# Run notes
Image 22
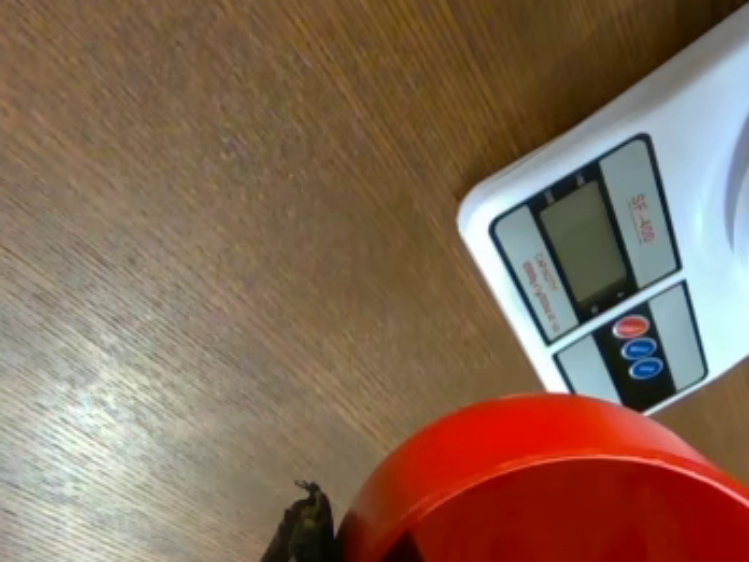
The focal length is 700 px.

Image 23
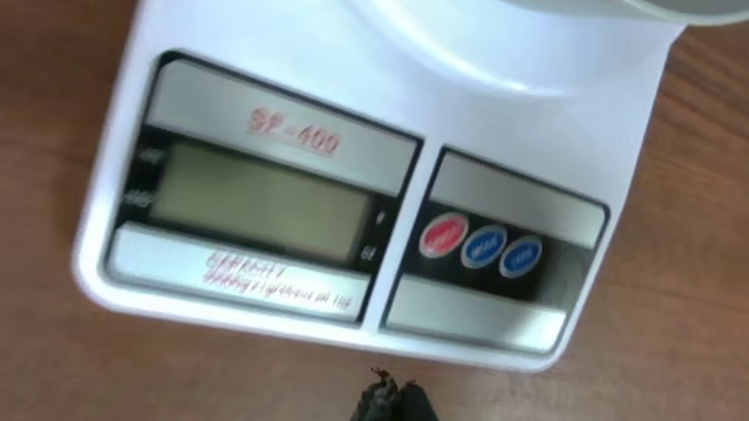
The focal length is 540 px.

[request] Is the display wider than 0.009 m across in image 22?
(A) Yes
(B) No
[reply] (A)
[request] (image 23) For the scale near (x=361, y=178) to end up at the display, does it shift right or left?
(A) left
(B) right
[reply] (A)
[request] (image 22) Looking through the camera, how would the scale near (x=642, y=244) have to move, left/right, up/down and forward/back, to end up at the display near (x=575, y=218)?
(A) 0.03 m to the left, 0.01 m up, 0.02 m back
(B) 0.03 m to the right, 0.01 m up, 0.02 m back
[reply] (A)
